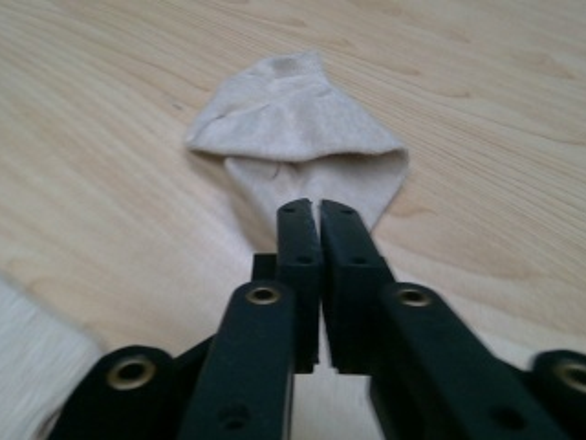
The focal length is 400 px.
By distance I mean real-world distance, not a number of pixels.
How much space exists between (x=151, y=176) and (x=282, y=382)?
0.151 m

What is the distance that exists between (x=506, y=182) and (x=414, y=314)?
158 mm

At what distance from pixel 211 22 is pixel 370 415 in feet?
0.819

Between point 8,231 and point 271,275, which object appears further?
point 8,231

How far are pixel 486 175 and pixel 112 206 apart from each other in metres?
0.178

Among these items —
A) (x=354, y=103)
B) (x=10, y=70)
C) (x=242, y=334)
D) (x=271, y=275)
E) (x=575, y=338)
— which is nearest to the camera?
(x=242, y=334)

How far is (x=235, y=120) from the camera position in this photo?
186 mm

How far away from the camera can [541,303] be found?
160 mm

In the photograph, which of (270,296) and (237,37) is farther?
(237,37)

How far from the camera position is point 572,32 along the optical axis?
28.9cm

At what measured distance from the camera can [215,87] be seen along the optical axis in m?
0.225

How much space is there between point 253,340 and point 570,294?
0.157m

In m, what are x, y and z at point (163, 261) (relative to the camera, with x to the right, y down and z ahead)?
(-0.052, 0.017, 0.158)

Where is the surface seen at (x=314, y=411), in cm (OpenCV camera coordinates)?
(0.7, 6.3, 13.0)

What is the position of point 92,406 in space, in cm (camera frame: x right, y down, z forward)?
(-2.7, 2.5, 5.3)

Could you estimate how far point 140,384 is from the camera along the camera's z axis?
5.7cm

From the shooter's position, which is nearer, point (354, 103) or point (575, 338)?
point (575, 338)

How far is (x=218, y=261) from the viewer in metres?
0.160

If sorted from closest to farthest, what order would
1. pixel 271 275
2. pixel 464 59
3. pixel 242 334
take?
pixel 242 334 < pixel 271 275 < pixel 464 59

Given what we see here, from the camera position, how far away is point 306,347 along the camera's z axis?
77mm

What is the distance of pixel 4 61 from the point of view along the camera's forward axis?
0.226 meters

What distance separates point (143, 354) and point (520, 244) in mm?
168

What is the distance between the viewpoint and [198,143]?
183 mm
